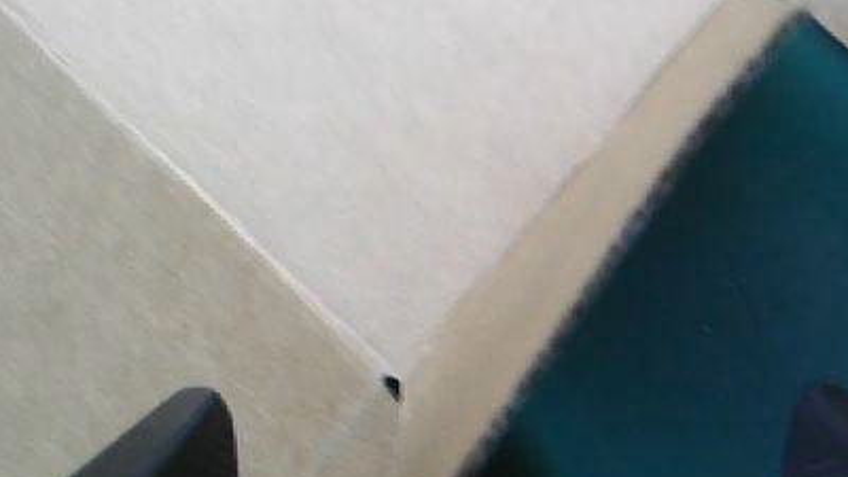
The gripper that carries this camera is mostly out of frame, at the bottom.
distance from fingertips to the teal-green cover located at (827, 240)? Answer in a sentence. The teal-green cover located at (827, 240) is located 7.9 cm from the end effector's fingertips.
